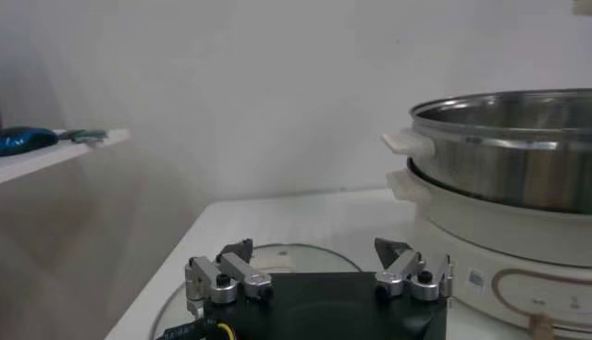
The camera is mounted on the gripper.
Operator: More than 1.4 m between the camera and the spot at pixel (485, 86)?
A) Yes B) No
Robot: B) No
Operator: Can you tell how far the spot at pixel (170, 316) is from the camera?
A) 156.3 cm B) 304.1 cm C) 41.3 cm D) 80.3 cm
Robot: C) 41.3 cm
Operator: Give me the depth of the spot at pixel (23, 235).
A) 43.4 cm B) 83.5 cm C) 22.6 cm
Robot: B) 83.5 cm
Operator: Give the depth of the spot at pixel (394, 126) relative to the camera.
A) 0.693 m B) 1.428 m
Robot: A) 0.693 m
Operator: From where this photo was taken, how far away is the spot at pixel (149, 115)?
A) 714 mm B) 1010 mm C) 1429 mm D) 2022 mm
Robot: A) 714 mm
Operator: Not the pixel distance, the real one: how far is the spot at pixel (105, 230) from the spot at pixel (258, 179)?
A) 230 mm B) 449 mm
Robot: B) 449 mm
